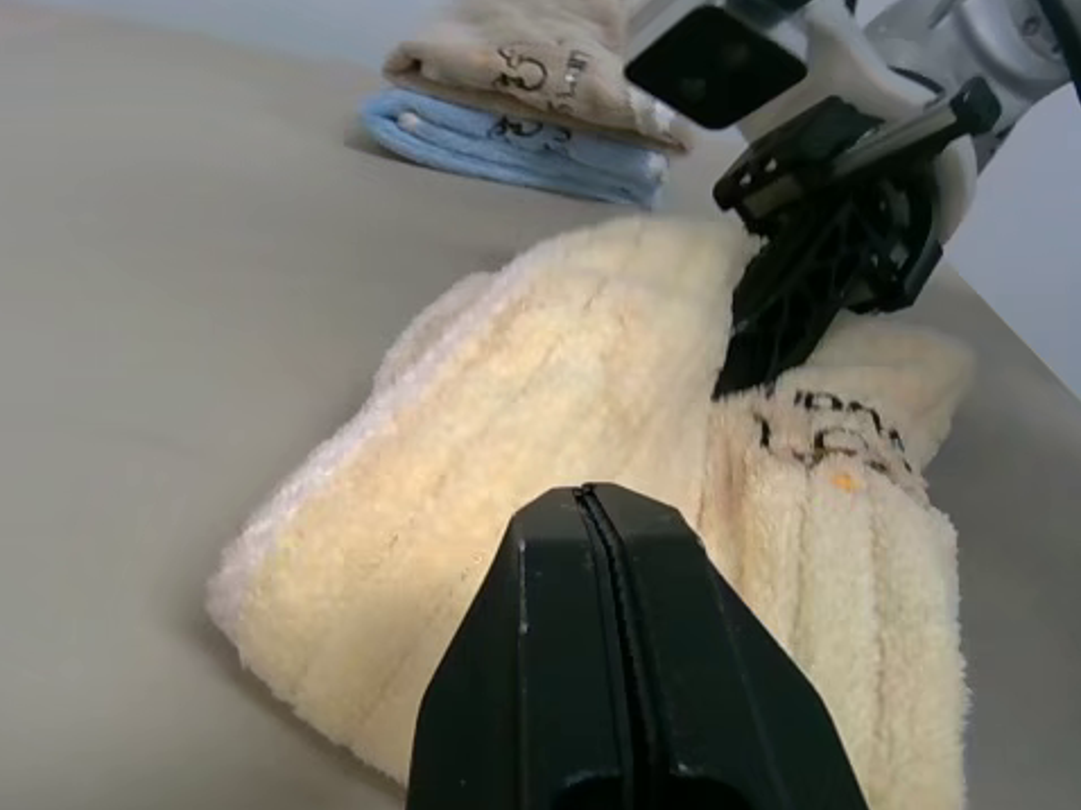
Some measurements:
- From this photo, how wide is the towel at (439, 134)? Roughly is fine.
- approx. 3 centimeters
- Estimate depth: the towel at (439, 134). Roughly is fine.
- approx. 44 centimeters
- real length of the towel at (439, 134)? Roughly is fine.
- approx. 15 centimeters
